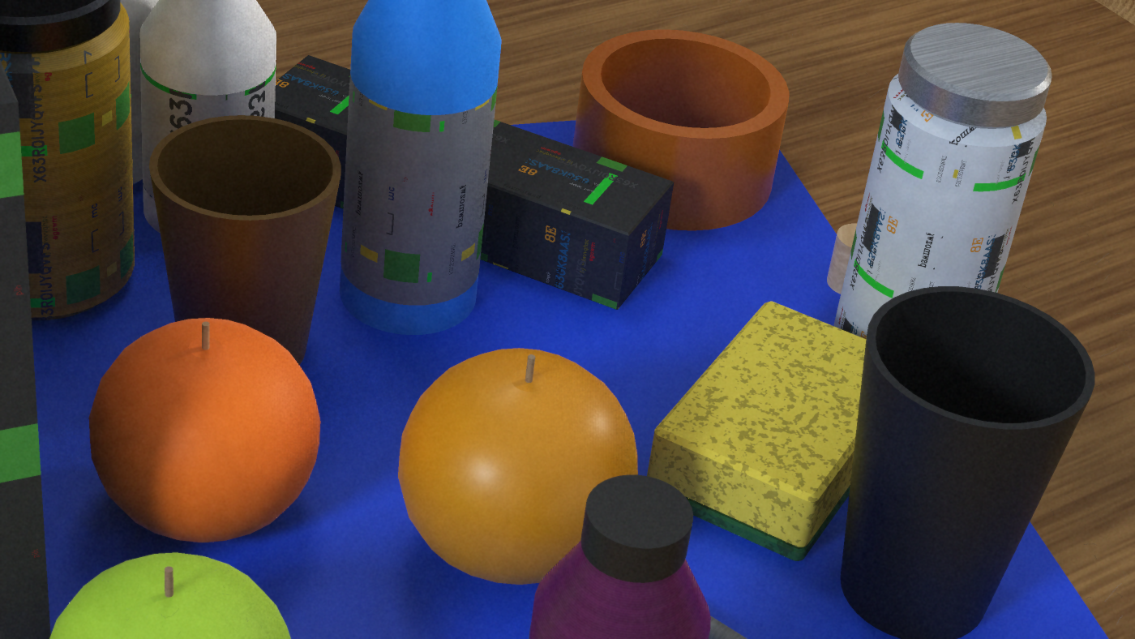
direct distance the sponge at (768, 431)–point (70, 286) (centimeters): 28
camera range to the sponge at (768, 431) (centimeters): 76
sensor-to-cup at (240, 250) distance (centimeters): 75
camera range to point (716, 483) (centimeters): 76
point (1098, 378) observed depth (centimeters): 87
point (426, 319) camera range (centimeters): 84
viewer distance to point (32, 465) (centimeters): 62
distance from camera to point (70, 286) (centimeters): 81
